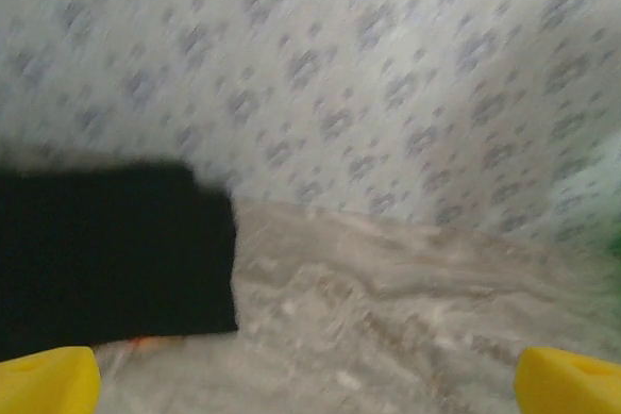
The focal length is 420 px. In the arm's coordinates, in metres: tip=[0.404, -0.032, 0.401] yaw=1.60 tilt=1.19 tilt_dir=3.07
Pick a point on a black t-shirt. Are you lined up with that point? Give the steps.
Black t-shirt: at (82, 251)
Where the gripper would land if lowered straight down: below the image
Gap right in the image ≈ -0.174 m
Gap up in the image ≈ 0.243 m
Image right, in the arm's axes = (cos(yaw), sin(yaw)) = (cos(1.60), sin(1.60)) = (-0.029, 1.000)
Image up, in the arm's axes = (-sin(yaw), cos(yaw)) = (-1.000, -0.029)
Move = gap right * image right + gap up * image up = -0.174 * (-0.029, 1.000) + 0.243 * (-1.000, -0.029) = (-0.238, -0.181) m
New position = tip + move = (0.404, -0.032) + (-0.238, -0.181) = (0.166, -0.213) m
Length of the move = sqrt((-0.238)^2 + (-0.181)^2) = 0.299 m
Lined up (within 0.02 m)? 0.299 >= 0.02, so no
